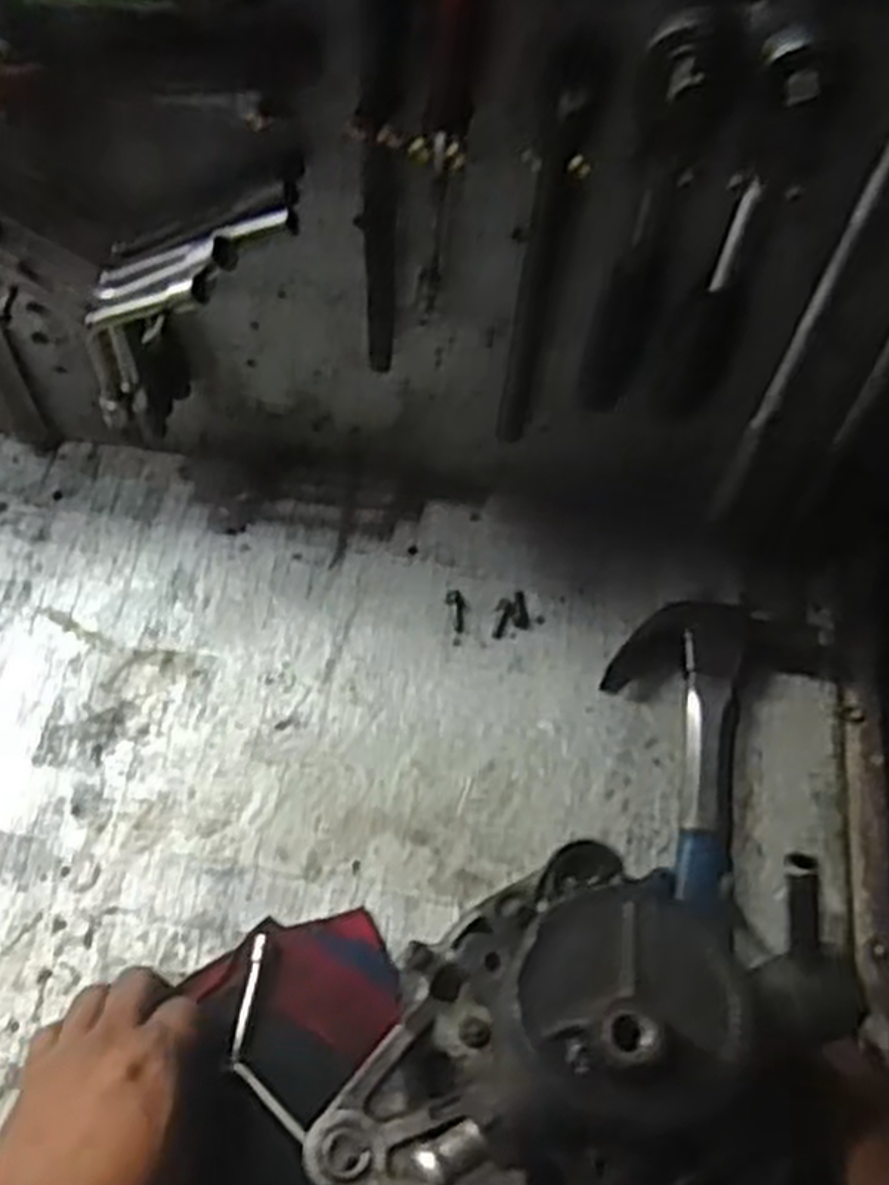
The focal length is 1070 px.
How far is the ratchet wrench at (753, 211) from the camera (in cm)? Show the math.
Edges: (815, 33), (685, 417)
Physical size across the line of sight ≈ 20.3 cm
Apparent size = √((815 − 685)² + (417 − 33)²) = 405 px
Depth = focal length × physical size ÷ apparent size = 1070 × 20.3 ÷ 405 = 53.6 cm
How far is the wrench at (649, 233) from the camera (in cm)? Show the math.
Edges: (697, 9), (612, 407)
Physical size across the line of sight ≈ 20.4 cm
Apparent size = √((697 − 612)² + (407 − 9)²) = 407 px
Depth = focal length × physical size ÷ apparent size = 1070 × 20.4 ÷ 407 = 53.6 cm
